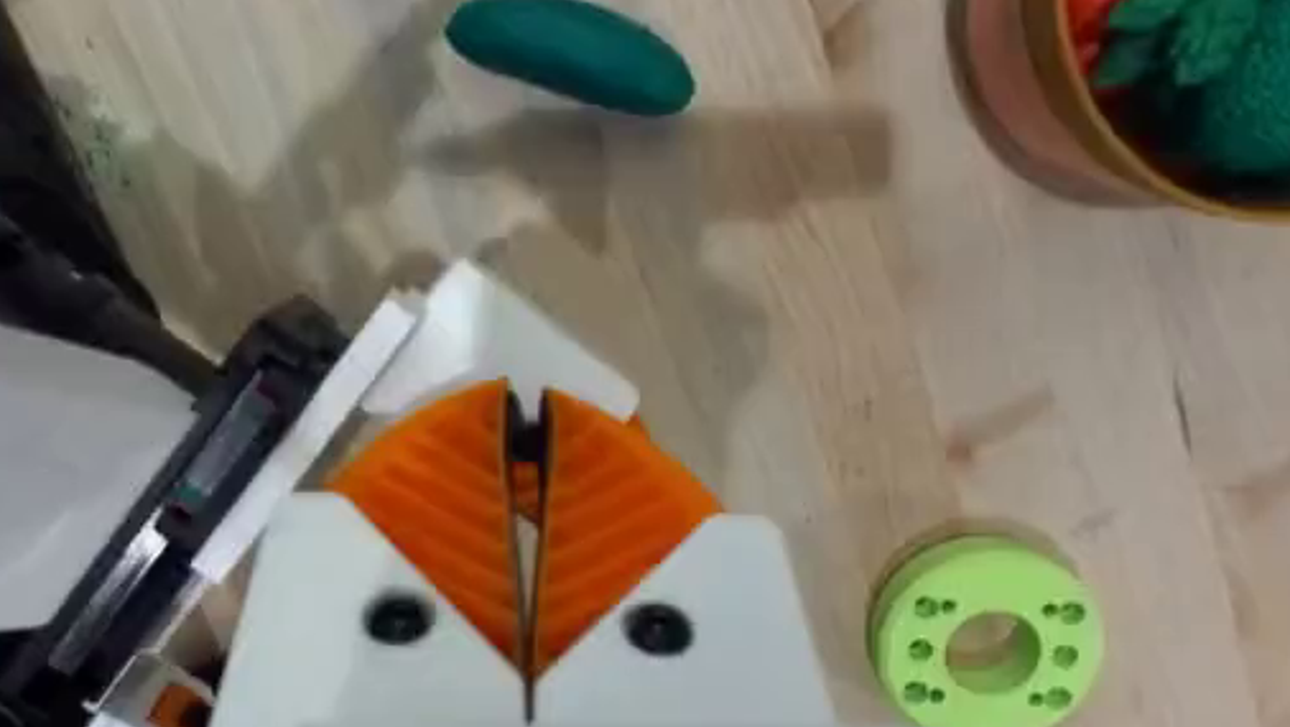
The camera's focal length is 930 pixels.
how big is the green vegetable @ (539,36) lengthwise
~8.7 cm
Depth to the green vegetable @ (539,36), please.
~32.5 cm
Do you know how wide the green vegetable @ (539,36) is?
~3.2 cm
